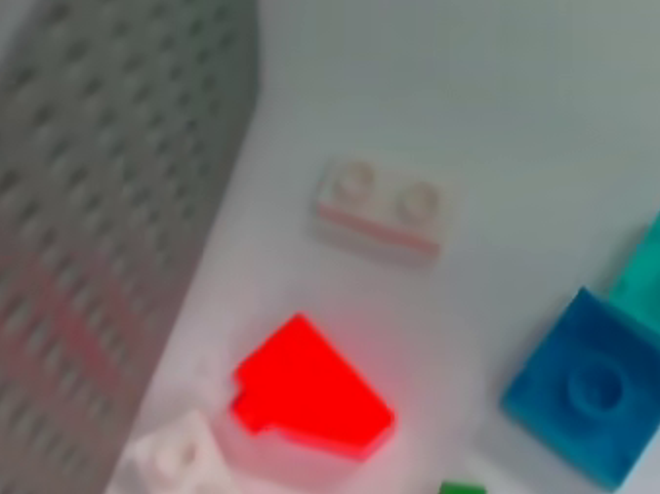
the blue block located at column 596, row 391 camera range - 26.7 cm
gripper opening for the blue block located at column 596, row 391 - 3.1 cm
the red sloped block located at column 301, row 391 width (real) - 1.9 cm
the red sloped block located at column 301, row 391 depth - 25.5 cm
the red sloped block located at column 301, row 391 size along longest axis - 3.1 cm
